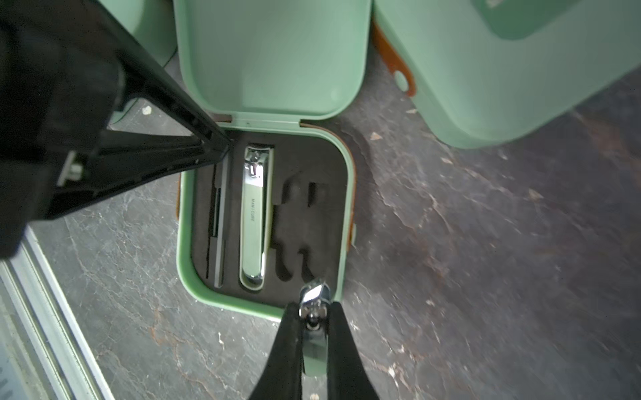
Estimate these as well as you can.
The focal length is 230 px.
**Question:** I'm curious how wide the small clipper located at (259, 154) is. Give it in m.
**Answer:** 0.019 metres

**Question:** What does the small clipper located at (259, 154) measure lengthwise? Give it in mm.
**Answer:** 88 millimetres

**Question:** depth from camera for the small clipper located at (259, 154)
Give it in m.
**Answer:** 0.138 metres

